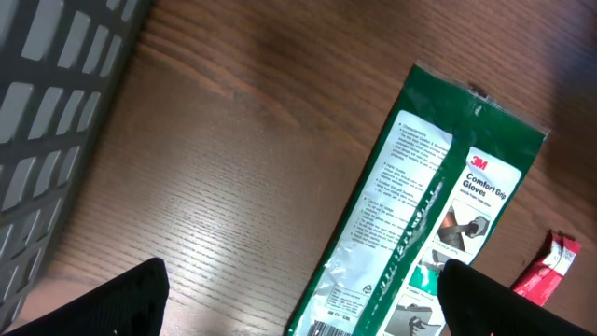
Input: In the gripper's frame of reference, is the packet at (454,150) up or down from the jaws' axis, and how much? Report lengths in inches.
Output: down by 1.0 inches
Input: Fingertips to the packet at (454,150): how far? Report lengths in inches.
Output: approx. 8.3 inches
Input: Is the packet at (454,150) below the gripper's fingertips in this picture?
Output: no
